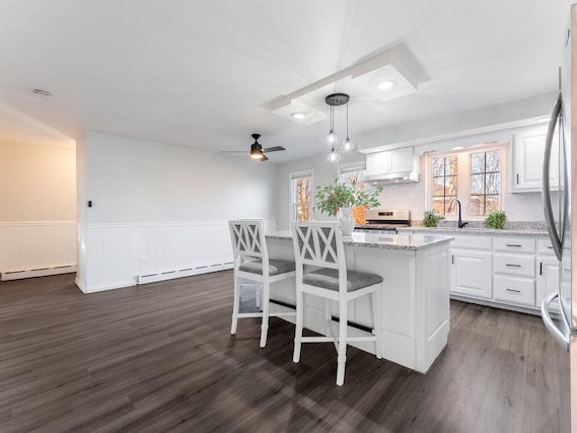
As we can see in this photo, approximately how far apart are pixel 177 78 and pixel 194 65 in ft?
1.09

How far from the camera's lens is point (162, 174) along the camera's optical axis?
16.6 feet

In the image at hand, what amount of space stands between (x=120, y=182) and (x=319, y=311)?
3.82m

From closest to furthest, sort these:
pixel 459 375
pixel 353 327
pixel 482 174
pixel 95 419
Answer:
pixel 95 419
pixel 459 375
pixel 353 327
pixel 482 174

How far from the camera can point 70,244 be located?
5716 millimetres

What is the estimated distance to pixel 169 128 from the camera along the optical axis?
416 centimetres

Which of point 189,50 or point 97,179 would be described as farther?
point 97,179

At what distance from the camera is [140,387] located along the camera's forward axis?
6.25 ft

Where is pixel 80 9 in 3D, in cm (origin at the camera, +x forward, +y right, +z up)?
(175, -127, 126)

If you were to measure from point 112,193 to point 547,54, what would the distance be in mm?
5431

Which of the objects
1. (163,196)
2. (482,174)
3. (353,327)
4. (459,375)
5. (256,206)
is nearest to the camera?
(459,375)

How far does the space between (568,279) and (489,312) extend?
9.63 feet

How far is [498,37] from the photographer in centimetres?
196

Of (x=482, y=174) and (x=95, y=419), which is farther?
(x=482, y=174)

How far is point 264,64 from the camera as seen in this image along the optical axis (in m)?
2.35

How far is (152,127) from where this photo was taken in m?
4.11

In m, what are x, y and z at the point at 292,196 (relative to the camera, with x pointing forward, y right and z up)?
(6.81, 0.11, 0.50)

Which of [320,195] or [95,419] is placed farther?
[320,195]

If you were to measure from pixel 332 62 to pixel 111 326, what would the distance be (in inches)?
131

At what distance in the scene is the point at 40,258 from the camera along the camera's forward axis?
17.7ft

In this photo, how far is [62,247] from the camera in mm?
5628

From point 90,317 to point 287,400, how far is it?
262 cm

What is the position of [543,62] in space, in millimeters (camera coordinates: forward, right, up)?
(2307, 2153, 1303)
